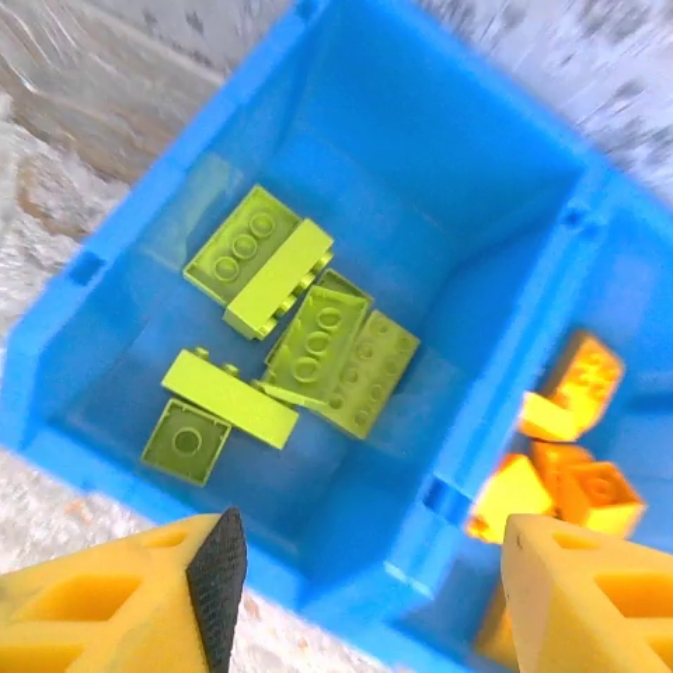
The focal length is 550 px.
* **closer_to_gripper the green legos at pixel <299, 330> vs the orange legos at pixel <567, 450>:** The green legos
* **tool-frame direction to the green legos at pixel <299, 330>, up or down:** Down
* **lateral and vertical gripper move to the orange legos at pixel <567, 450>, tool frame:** Right 4.7 inches / down 5.1 inches
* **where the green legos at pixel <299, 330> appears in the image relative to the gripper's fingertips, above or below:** Above
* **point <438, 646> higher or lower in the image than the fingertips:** Lower
